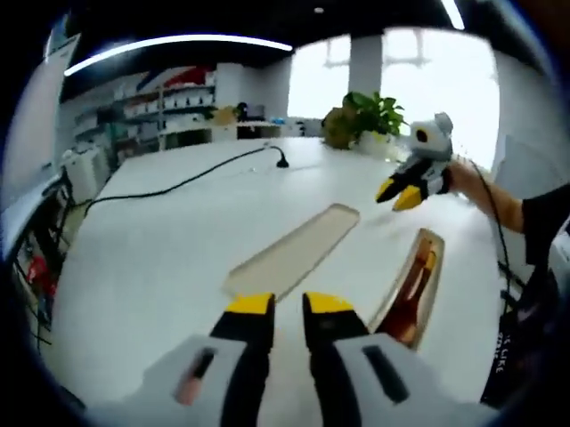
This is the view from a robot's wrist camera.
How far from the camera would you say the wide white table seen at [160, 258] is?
~17.6 cm
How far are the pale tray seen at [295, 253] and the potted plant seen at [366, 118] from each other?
~91.0 cm
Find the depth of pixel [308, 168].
~53.5 cm
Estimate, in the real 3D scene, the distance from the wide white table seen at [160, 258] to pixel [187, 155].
~58.6 cm
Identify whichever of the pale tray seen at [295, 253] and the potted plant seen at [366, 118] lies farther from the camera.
the potted plant
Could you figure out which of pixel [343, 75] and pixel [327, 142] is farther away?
pixel [343, 75]
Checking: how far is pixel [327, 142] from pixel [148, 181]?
~94.1 cm
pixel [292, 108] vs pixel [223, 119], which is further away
pixel [292, 108]
